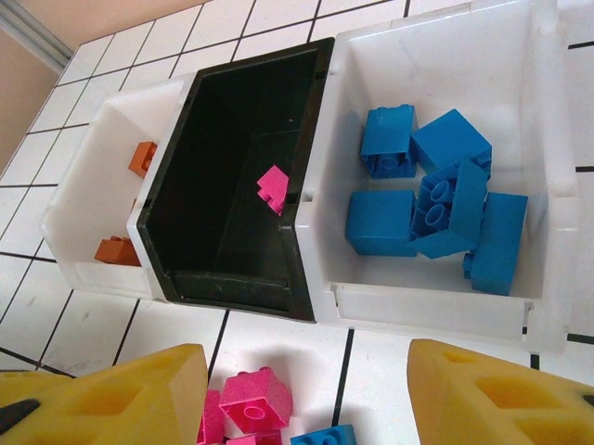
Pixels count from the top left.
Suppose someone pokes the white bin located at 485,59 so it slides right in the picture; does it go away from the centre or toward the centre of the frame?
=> Away from the centre
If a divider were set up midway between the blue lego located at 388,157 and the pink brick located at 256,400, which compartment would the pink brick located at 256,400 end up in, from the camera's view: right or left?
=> Left
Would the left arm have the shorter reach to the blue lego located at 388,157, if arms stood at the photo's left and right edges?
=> No
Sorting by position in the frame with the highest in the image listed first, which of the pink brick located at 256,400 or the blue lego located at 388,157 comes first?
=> The blue lego
